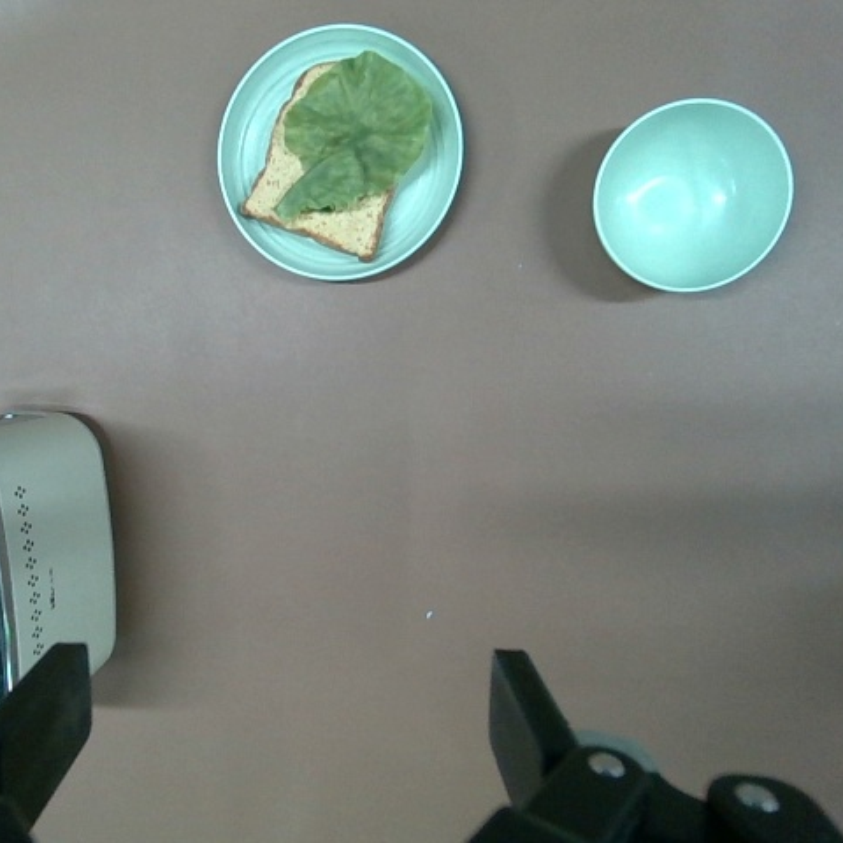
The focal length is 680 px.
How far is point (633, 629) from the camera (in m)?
0.583
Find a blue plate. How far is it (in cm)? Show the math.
Pixel: (427, 188)
Opposite edges: (218, 152), (462, 152)
Span in the image = 462 − 218 = 244 px
Actual span ≈ 19.9 cm
Depth = focal length × actual span ÷ span in the image = 680 × 19.9 ÷ 244 = 55.5 cm
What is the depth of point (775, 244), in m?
0.529
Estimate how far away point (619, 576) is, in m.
0.579
